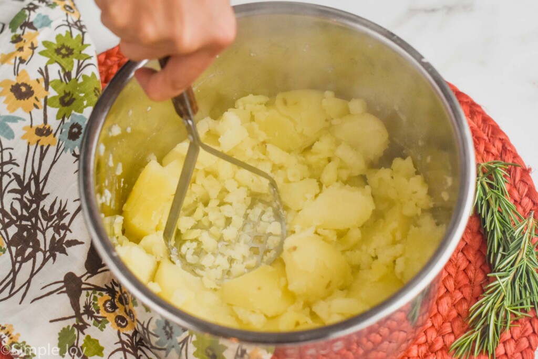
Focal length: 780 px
depth of the spot at pixel column 448, row 21 (centimeters) = 61
the instant pot inner pot near column 286, row 70 distance from lens (centimeters) = 50
the potato masher range from camera (centimeters) = 50
